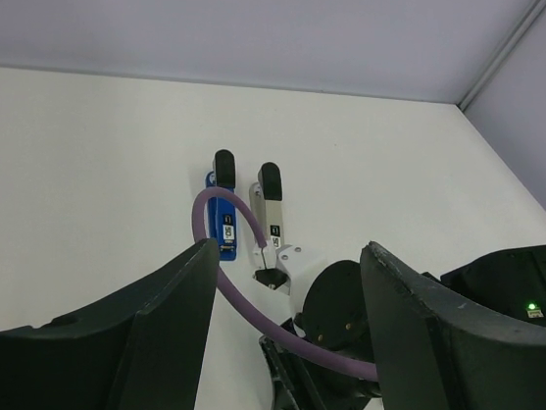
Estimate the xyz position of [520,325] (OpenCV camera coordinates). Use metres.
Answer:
(0.047, 0.023, 0.071)

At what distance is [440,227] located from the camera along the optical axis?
0.656 metres

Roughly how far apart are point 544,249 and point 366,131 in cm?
58.7

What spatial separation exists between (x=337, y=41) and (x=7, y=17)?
1.873 feet

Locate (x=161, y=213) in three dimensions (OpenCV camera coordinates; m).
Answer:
(-0.149, 0.011, 0.517)

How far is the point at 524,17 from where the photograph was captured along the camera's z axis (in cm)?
84.6

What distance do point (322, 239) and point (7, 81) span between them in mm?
542

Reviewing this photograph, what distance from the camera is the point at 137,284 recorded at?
0.100 m

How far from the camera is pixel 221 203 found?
501 mm

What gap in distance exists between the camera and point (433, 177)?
74.9 cm

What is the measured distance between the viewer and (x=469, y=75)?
959mm

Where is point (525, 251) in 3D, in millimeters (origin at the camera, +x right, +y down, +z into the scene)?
(155, 28, 227)

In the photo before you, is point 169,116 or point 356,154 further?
point 356,154

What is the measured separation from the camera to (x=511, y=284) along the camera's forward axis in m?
0.219

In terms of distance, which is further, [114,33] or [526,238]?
[526,238]

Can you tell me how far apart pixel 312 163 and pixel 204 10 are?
0.322 metres

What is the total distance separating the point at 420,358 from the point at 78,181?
525 mm

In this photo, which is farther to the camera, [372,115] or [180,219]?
[372,115]

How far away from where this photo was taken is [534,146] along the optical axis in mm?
862

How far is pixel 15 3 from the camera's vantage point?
22.54 inches

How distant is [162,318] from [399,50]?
2.916ft

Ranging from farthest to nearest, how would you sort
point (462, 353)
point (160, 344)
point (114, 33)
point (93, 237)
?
point (114, 33)
point (93, 237)
point (160, 344)
point (462, 353)

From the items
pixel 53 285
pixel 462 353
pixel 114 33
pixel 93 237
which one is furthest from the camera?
pixel 114 33
